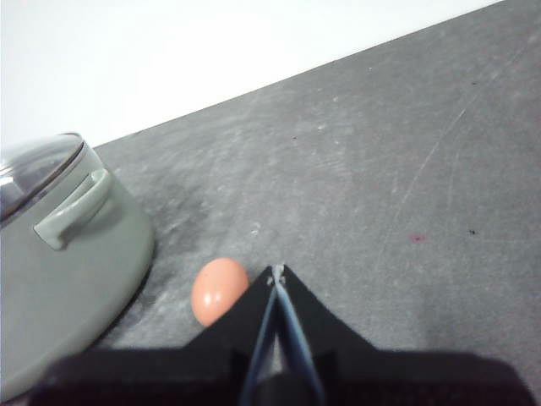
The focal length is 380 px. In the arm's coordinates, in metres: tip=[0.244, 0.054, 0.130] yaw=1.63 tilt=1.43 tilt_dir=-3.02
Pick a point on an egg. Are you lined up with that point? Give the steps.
Egg: at (221, 282)
Where the gripper would land if lowered straight down: below the image
Offset right in the image ≈ -0.076 m
Offset up in the image ≈ 0.114 m
Image right, in the arm's axes = (cos(yaw), sin(yaw)) = (cos(1.63), sin(1.63)) = (-0.059, 0.998)
Image up, in the arm's axes = (-sin(yaw), cos(yaw)) = (-0.998, -0.059)
Move = offset right * image right + offset up * image up = -0.076 * (-0.059, 0.998) + 0.114 * (-0.998, -0.059) = (-0.109, -0.083) m
Target = tip + move = (0.244, 0.054) + (-0.109, -0.083) = (0.135, -0.029) m
Distance to move = sqrt((-0.109)^2 + (-0.083)^2) = 0.137 m
Lined up (within 0.02 m)? 0.137 >= 0.02, so no
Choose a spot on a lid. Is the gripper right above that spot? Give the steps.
Lid: at (30, 165)
Where the gripper would land if lowered straight down: below the image
Offset right in the image ≈ -0.290 m
Offset up in the image ≈ 0.286 m
Image right, in the arm's axes = (cos(yaw), sin(yaw)) = (cos(1.63), sin(1.63)) = (-0.059, 0.998)
Image up, in the arm's axes = (-sin(yaw), cos(yaw)) = (-0.998, -0.059)
Move = offset right * image right + offset up * image up = -0.290 * (-0.059, 0.998) + 0.286 * (-0.998, -0.059) = (-0.268, -0.306) m
Target = tip + move = (0.244, 0.054) + (-0.268, -0.306) = (-0.024, -0.252) m
Distance to move = sqrt((-0.268)^2 + (-0.306)^2) = 0.407 m
Lined up (within 0.02 m)? 0.407 >= 0.02, so no
